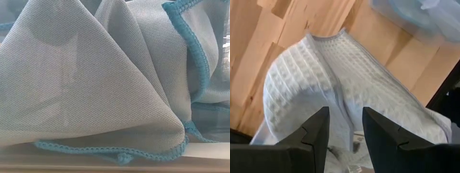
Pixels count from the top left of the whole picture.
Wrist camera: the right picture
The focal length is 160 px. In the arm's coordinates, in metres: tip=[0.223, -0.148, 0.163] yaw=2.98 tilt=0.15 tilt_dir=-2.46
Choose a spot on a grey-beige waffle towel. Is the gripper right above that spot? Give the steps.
Grey-beige waffle towel: pixel (322, 76)
Spot straight below the gripper: (329, 74)
Offset right in the image: about -0.017 m
Offset up in the image: about 0.023 m
Image right, in the arm's axes = (cos(yaw), sin(yaw)) = (cos(2.98), sin(2.98)) = (-0.987, 0.161)
Image up, in the arm's axes = (-sin(yaw), cos(yaw)) = (-0.161, -0.987)
Move = offset right * image right + offset up * image up = -0.017 * (-0.987, 0.161) + 0.023 * (-0.161, -0.987) = (0.013, -0.025) m
Goal = tip + move = (0.223, -0.148) + (0.013, -0.025) = (0.236, -0.173) m
Length of the move = sqrt(0.013^2 + (-0.025)^2) = 0.028 m
Lined up (within 0.02 m)? 0.028 >= 0.02, so no
